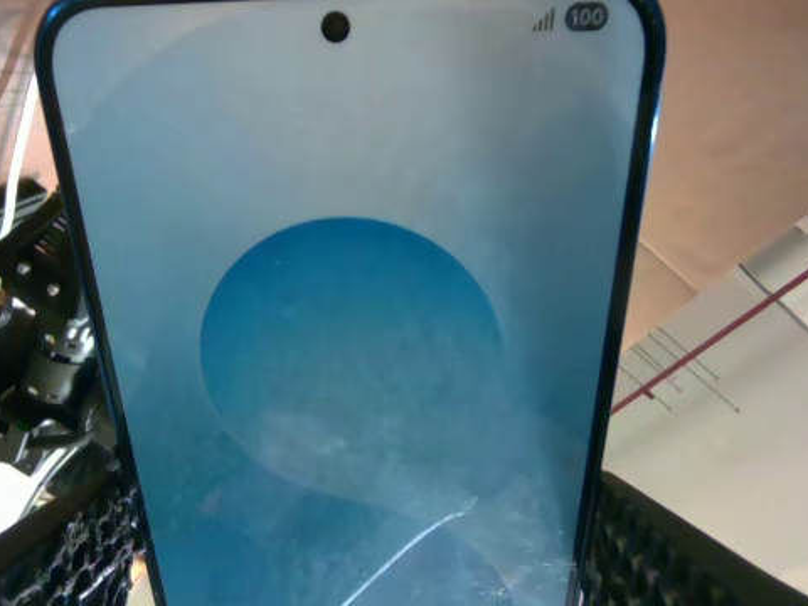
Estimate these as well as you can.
From the tips of the fingers, how far is it to the phone @ 354,165 in inches? A rough figure will do. Format: JSON Answer: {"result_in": 2}
